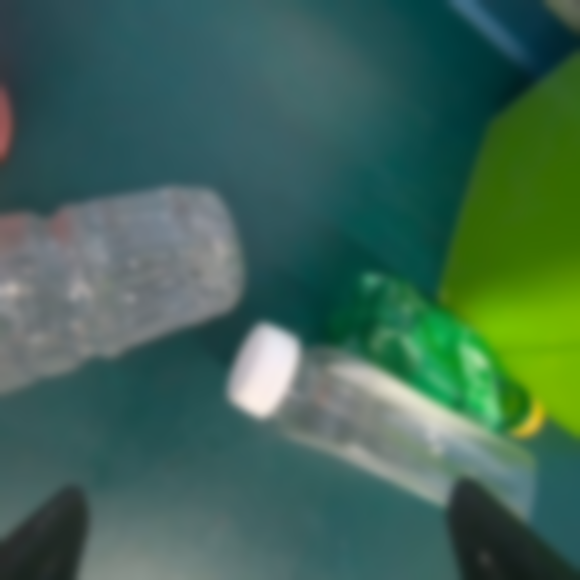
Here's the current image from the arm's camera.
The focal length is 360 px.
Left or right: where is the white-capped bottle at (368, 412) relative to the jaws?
Right.
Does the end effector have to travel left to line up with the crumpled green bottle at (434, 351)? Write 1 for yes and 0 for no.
0
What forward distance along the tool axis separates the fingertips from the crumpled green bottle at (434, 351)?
About 95 mm.
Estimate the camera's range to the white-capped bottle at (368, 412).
About 158 mm.
